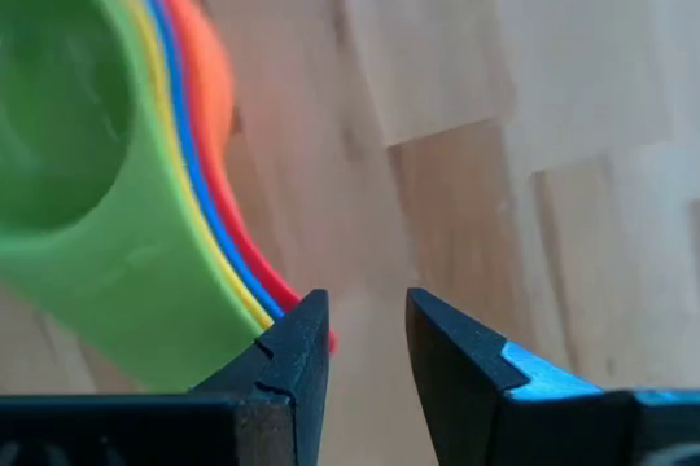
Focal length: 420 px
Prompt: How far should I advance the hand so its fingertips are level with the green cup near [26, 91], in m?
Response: 0.059 m.

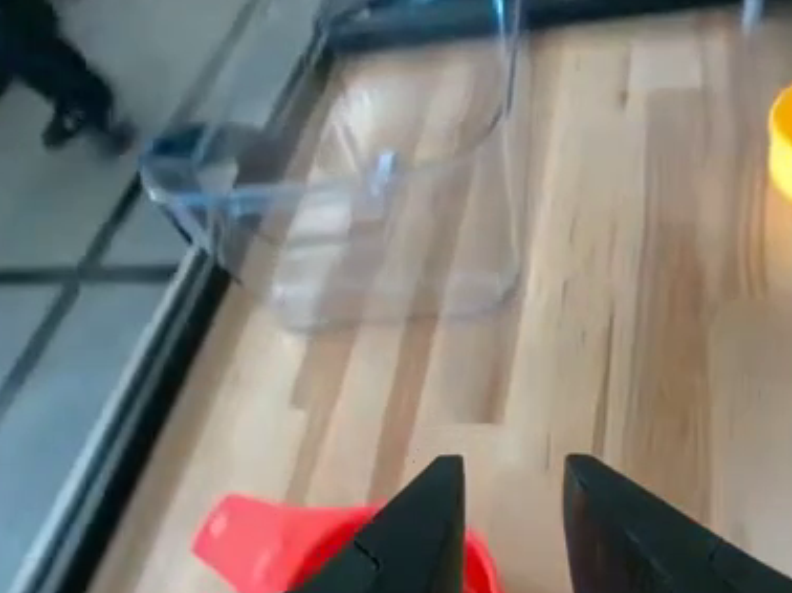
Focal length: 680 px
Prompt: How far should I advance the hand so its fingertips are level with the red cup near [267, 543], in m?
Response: 0.121 m.

